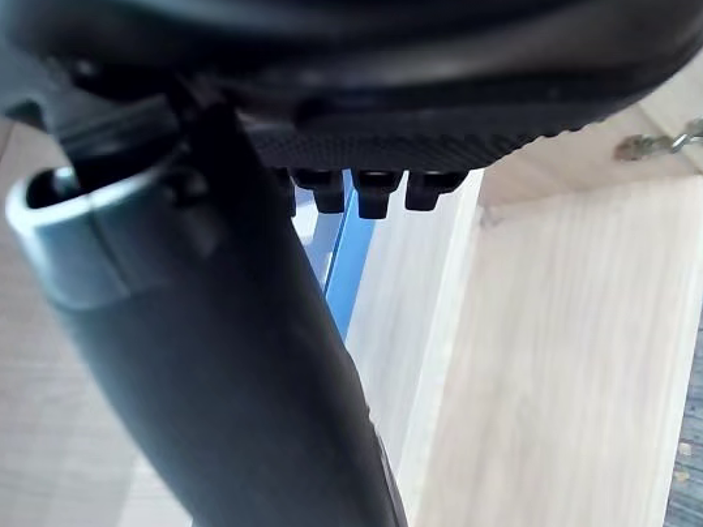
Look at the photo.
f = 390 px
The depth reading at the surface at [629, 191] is 59.6 cm.
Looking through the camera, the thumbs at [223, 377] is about 5.2 cm away.
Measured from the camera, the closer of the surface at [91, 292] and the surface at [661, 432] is the surface at [91, 292].
